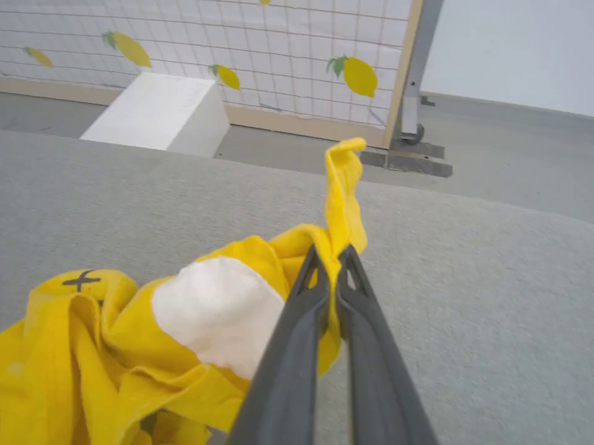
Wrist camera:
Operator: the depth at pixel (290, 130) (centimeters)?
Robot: Somewhere near 88.1 cm.
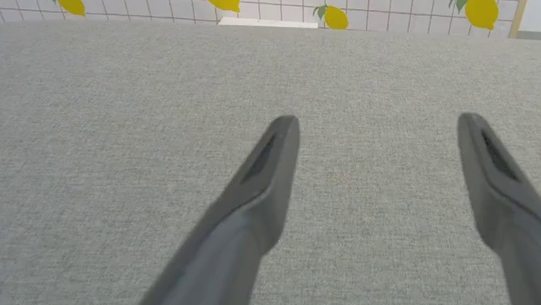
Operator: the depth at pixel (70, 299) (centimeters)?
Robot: Somewhere near 20.3 cm.
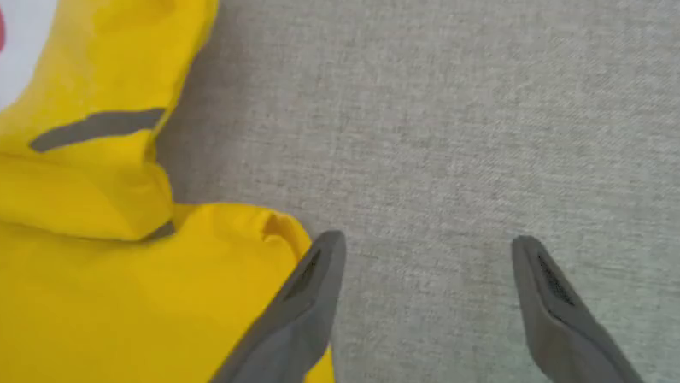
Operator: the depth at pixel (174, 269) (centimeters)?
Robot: Somewhere near 12.9 cm.
